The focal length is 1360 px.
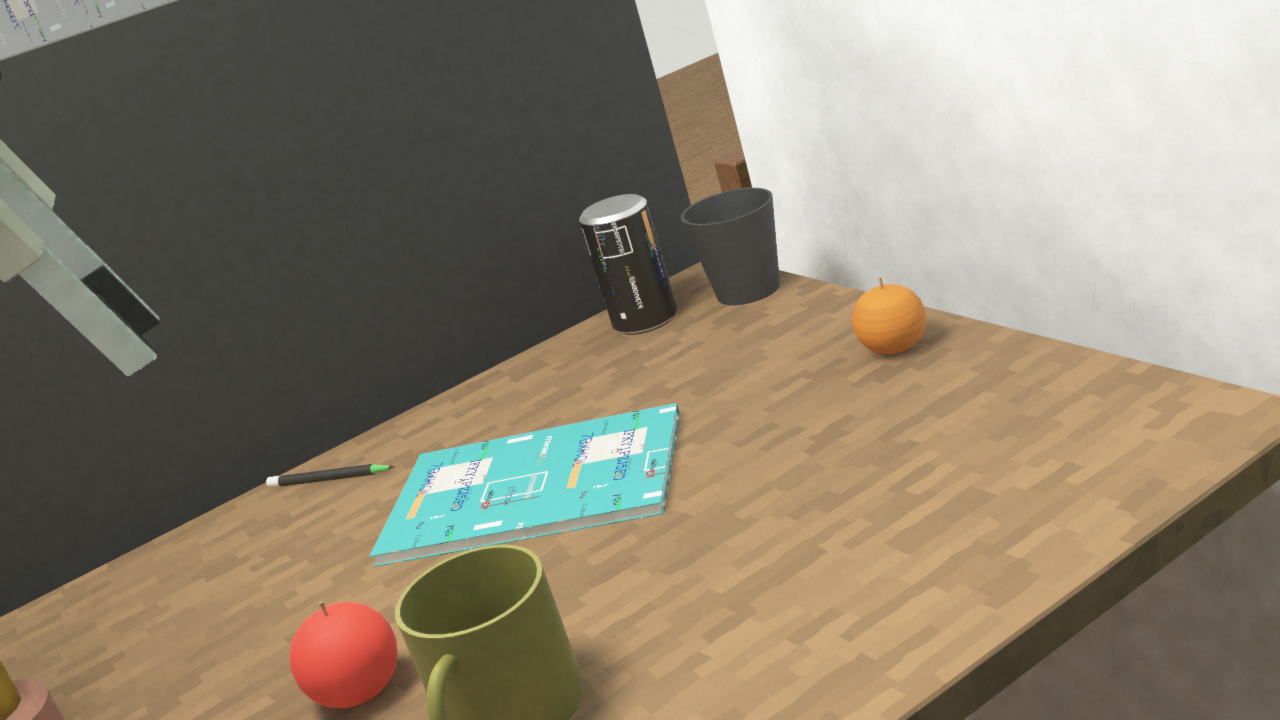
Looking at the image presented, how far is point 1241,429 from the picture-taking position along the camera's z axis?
0.885 metres

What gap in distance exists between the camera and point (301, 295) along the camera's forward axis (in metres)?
1.259

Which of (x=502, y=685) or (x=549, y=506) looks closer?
(x=502, y=685)

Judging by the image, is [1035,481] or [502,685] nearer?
[502,685]

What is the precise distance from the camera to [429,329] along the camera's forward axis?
4.380 feet

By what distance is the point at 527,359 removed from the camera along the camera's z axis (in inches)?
52.21

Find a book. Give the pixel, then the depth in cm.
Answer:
(533, 485), 106.3 cm

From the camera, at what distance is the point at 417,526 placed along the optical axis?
41.50 inches

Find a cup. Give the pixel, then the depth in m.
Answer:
[736,243], 1.265 m

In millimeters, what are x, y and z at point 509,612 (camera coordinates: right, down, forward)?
(-73, 142, 764)

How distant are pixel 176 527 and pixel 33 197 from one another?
746 mm

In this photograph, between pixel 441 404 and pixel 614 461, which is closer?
pixel 614 461

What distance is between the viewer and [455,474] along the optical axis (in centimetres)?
111.8

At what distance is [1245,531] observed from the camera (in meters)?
1.092

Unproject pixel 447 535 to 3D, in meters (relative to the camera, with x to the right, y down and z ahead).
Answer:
(-0.146, 0.133, 1.028)

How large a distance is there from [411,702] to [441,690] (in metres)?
0.131

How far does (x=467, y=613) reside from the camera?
85.0 cm

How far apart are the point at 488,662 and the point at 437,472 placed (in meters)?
0.381

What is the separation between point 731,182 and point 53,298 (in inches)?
70.17
